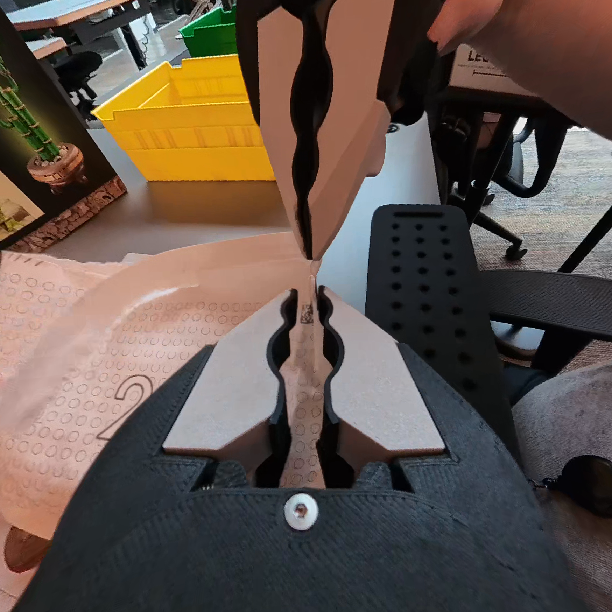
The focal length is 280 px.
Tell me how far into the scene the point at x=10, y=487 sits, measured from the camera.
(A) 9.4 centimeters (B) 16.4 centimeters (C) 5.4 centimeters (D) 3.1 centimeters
B
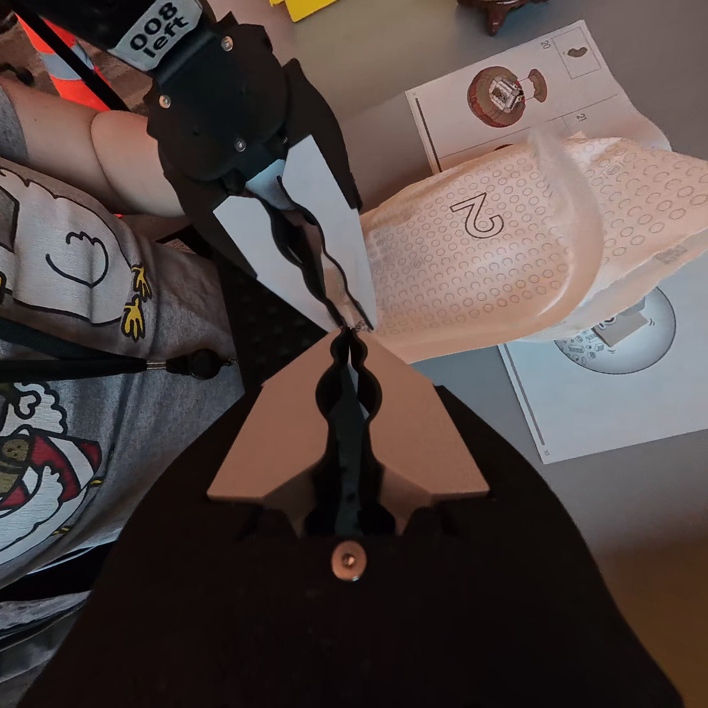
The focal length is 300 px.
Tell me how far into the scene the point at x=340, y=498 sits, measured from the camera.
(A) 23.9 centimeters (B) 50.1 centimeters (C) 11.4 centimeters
A
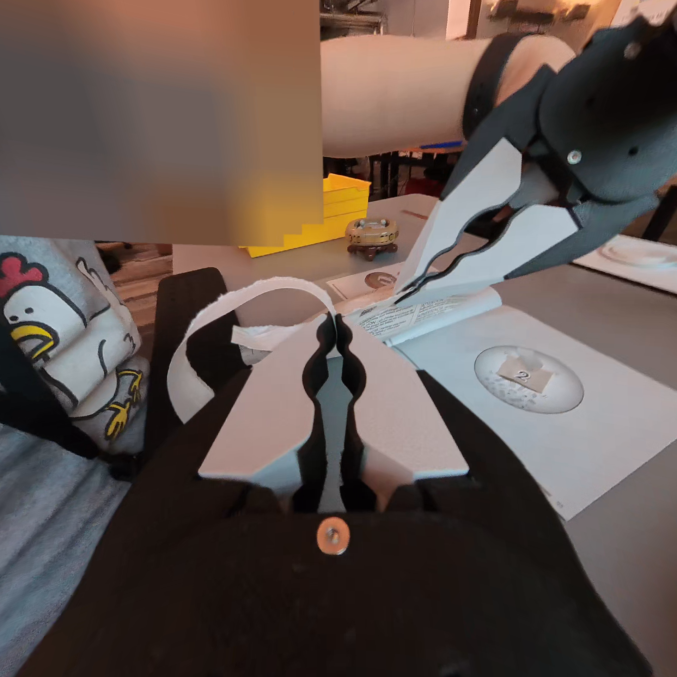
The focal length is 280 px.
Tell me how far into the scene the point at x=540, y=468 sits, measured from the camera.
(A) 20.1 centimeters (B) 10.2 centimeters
A
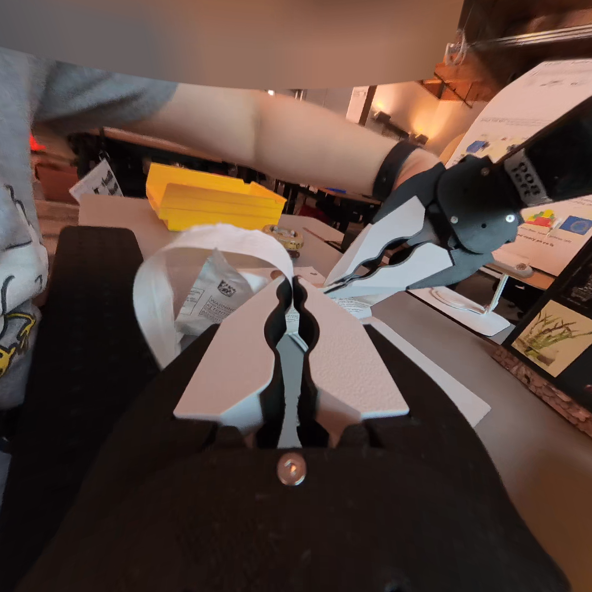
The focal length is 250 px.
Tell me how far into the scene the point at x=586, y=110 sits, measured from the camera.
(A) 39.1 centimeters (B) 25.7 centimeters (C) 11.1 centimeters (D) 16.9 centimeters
C
